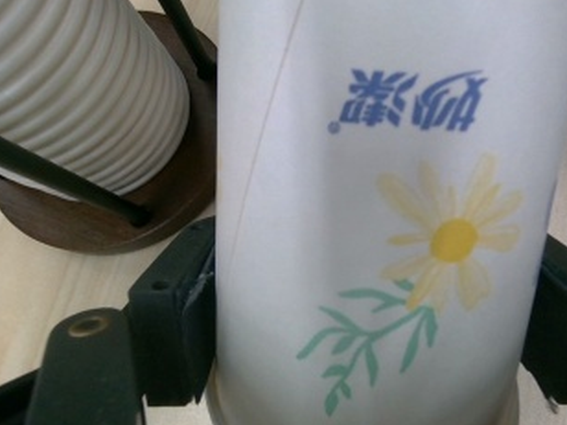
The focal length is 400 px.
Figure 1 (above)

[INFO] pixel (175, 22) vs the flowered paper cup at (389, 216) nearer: the flowered paper cup at (389, 216)
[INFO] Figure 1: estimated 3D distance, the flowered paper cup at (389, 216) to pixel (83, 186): 10.1 cm
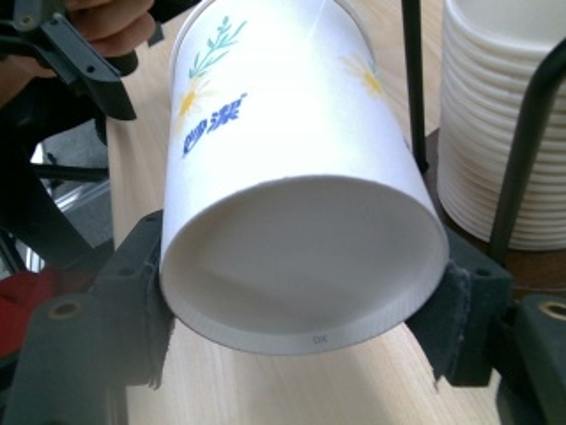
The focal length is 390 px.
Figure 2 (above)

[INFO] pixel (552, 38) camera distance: 10.0 cm
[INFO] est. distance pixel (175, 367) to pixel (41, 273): 21.5 cm
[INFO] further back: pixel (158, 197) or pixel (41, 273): pixel (41, 273)
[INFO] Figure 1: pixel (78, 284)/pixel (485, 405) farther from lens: pixel (78, 284)
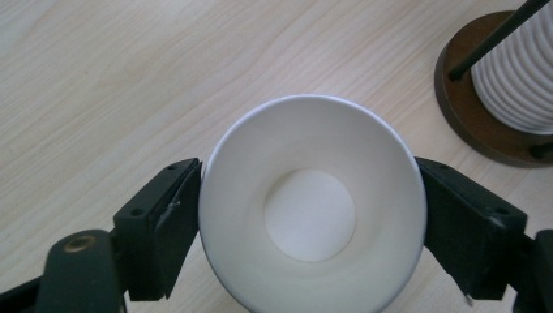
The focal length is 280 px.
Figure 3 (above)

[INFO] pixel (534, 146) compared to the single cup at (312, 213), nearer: the single cup at (312, 213)
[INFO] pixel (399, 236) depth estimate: 8.6 cm
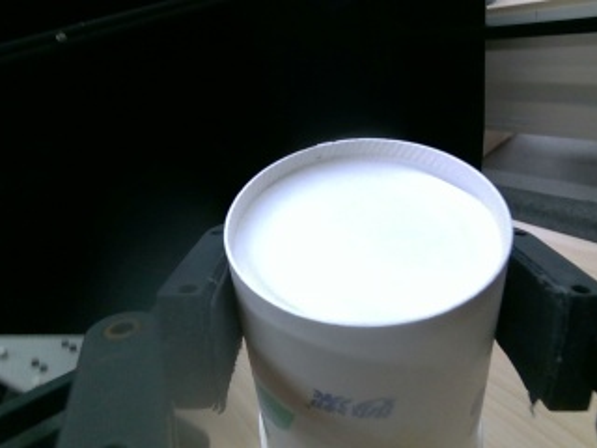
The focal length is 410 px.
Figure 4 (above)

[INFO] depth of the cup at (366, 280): 7.3 cm
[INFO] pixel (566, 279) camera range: 7.0 cm
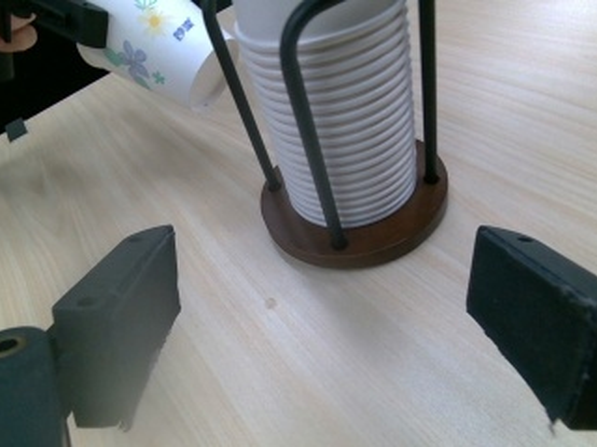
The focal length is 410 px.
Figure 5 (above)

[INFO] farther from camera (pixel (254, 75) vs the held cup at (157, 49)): the held cup at (157, 49)
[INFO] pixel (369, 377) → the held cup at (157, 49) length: 20.7 cm
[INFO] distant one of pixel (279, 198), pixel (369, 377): pixel (279, 198)
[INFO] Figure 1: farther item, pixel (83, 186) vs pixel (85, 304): pixel (85, 304)
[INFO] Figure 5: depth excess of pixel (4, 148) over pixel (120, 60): 17.7 cm
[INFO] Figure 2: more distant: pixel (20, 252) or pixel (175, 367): pixel (20, 252)
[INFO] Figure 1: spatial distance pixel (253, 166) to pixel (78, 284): 13.9 cm
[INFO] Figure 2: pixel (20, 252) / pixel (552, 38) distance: 159.5 cm
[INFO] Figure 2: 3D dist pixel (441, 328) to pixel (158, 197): 23.8 cm
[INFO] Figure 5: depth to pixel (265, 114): 18.5 cm
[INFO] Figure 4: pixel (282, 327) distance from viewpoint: 6.9 cm
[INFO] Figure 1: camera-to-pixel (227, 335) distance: 6.5 cm
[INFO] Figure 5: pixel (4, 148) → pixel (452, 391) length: 47.3 cm
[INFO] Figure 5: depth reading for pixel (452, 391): 16.0 cm
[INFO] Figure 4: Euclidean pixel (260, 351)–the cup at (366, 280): 2.5 cm
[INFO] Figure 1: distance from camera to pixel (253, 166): 5.3 cm
